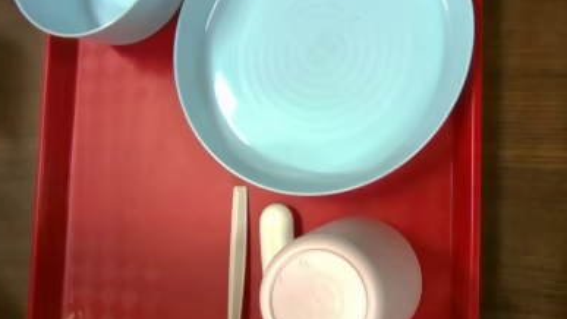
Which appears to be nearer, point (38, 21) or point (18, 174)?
point (38, 21)

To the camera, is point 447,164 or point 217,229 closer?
point 447,164

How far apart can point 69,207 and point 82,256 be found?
0.038 meters

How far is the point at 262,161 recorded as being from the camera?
1.007 feet

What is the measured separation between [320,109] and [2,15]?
28.0cm

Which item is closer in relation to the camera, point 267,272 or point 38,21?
point 267,272

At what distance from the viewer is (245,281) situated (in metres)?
0.305

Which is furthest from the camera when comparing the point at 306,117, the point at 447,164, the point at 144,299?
the point at 144,299

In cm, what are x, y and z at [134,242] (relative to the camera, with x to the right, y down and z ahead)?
(-10.1, 5.8, 34.1)

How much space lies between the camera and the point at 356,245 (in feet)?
0.674

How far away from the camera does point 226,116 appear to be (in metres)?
0.322

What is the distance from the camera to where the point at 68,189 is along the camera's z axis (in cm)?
36.7

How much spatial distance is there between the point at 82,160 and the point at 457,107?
26.5cm

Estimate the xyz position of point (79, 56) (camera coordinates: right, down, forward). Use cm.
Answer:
(-14.7, -7.5, 37.8)

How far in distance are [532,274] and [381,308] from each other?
11.0cm

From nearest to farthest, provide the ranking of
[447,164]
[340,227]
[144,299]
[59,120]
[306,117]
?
[340,227]
[447,164]
[306,117]
[144,299]
[59,120]

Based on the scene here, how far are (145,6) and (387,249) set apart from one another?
212mm

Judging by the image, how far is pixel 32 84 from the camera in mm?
395

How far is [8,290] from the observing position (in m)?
0.380

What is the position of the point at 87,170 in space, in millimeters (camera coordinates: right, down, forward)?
(-139, 9, 363)

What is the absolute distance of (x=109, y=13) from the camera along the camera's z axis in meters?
0.369

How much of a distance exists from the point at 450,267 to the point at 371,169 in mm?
73

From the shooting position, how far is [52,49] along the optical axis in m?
0.370
